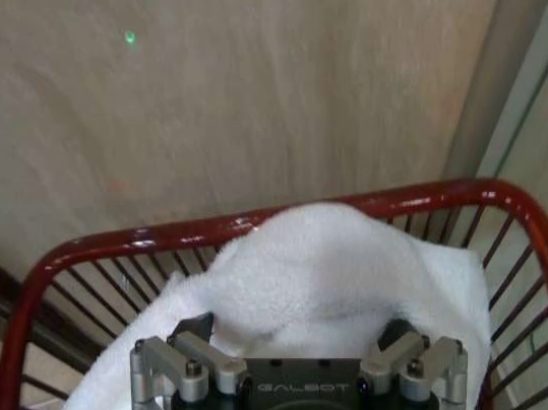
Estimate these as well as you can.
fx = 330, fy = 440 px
Question: Estimate the distance from the camera to the hamper located at x=100, y=252.
Answer: 0.284 m.

Question: Between pixel x=200, y=78 and the hamper located at x=100, y=252, how far is it?
Answer: 0.143 m.

Question: Straight-line distance, pixel x=217, y=90 to pixel x=146, y=181?
Answer: 0.102 m.

Question: Figure out whether pixel x=200, y=78 or pixel x=146, y=181 is nearer the camera.
Answer: Pixel x=200, y=78.

Question: Quick check: how far is pixel x=13, y=368 from pixel x=359, y=177?
Answer: 0.327 m.

Question: Range to pixel x=402, y=132?
Answer: 0.327 m.

Question: Identify the one closer to the camera: pixel x=13, y=368 or pixel x=122, y=212.
Answer: Pixel x=13, y=368.

Question: So how far away from us is pixel x=217, y=90 in this picture?
Answer: 0.265 m.

